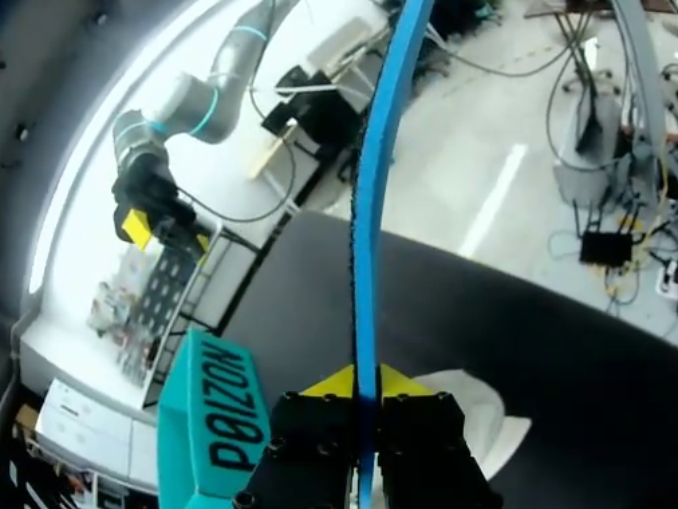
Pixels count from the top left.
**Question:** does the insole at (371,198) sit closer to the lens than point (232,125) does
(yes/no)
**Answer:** yes

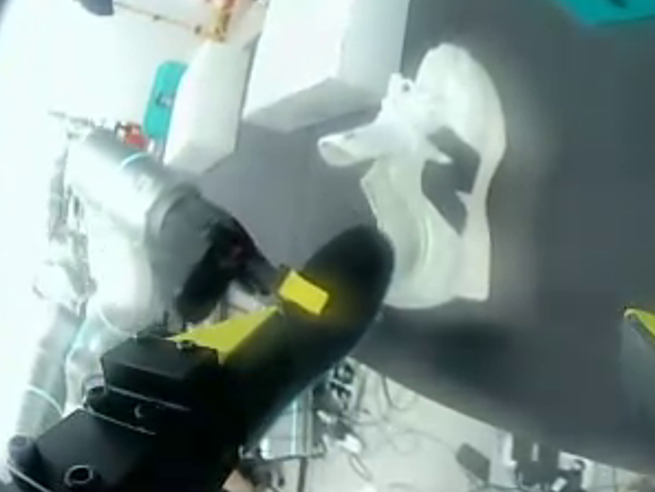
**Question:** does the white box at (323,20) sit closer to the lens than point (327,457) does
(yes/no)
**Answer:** yes

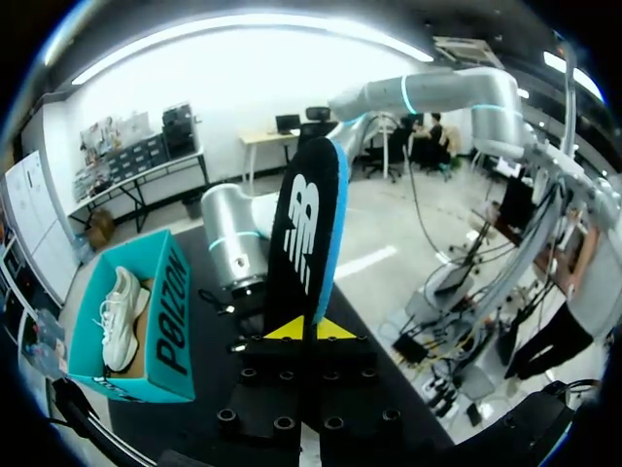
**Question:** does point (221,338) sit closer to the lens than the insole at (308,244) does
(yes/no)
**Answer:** no

